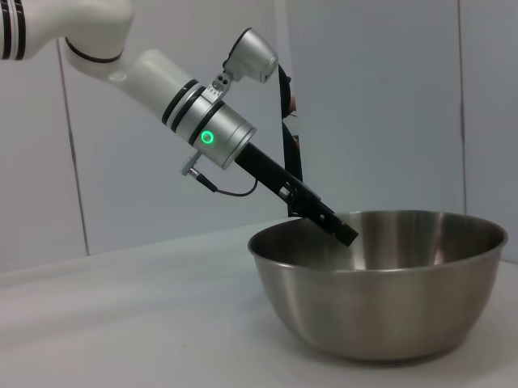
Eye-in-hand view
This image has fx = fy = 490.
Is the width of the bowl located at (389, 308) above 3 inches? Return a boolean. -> true
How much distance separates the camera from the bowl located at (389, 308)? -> ~13.8 inches
